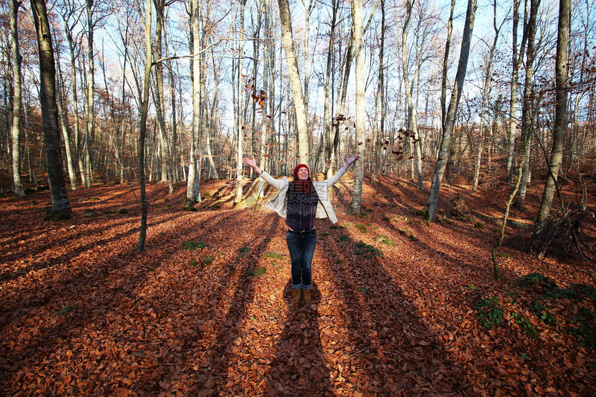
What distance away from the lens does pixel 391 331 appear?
3371 millimetres

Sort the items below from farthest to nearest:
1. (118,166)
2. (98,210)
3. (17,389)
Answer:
(118,166) → (98,210) → (17,389)

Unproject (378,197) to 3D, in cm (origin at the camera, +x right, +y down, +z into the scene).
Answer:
(516, -9, 1494)

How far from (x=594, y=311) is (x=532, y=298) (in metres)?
0.58

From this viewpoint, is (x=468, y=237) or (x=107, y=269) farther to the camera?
(x=468, y=237)

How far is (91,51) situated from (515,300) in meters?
25.5

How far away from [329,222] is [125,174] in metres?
27.6

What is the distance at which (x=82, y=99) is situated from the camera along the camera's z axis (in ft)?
77.7

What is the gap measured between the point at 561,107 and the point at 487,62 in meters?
14.2

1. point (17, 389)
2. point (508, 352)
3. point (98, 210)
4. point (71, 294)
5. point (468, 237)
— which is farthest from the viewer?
point (98, 210)

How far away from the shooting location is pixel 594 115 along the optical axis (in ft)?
23.6

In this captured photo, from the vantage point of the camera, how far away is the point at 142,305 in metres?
3.75

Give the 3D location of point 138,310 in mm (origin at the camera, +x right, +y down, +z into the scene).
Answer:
(-2456, 1734, 3611)

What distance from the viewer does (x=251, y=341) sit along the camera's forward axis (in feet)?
10.6

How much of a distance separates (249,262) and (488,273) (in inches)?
198

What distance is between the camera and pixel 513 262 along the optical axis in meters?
5.44

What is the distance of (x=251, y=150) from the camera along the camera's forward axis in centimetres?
1662

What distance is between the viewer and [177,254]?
18.3 ft

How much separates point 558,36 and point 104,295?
12507 mm

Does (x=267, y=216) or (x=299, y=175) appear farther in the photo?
(x=267, y=216)

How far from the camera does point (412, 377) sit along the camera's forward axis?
105 inches

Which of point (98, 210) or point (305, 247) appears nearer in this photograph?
point (305, 247)

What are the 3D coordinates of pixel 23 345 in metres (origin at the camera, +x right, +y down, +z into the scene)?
(-3.23, 1.73, 2.76)
